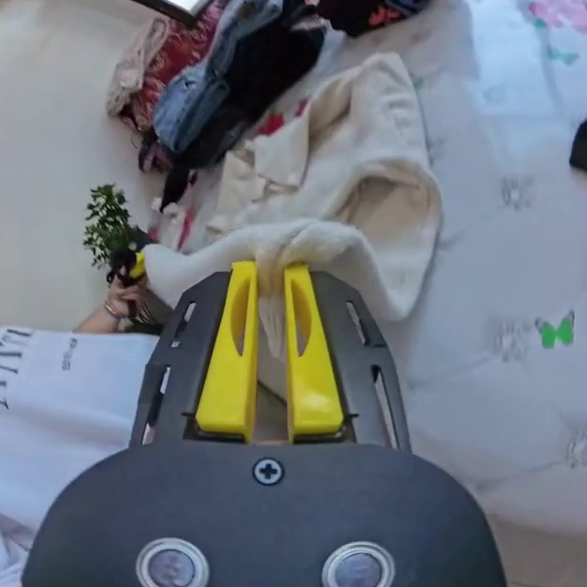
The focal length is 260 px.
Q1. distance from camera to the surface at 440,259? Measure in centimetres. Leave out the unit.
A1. 24.4

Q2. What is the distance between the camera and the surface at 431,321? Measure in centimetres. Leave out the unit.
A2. 23.8

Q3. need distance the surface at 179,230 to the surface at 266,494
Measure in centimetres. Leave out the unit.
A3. 106.8

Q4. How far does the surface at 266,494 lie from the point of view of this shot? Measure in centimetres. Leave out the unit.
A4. 4.4

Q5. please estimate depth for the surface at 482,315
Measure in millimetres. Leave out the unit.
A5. 203

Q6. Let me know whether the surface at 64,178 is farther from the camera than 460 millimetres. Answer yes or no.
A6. Yes

